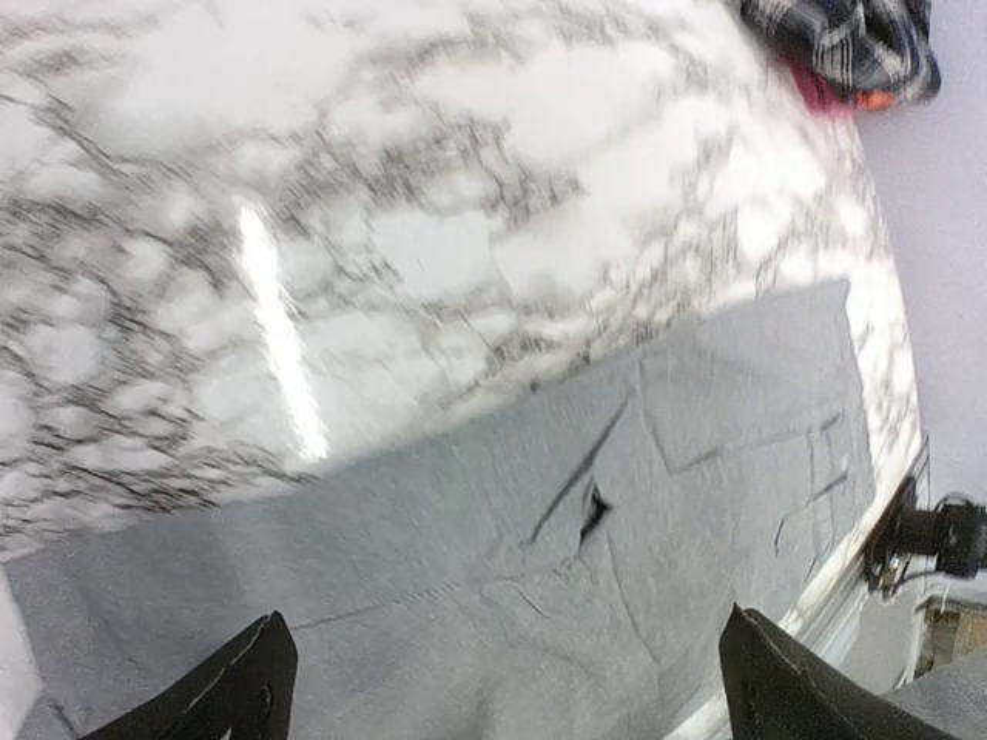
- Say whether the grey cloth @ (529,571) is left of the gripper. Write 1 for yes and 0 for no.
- 0
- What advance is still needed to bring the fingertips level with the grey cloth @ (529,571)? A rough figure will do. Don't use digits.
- ten centimetres
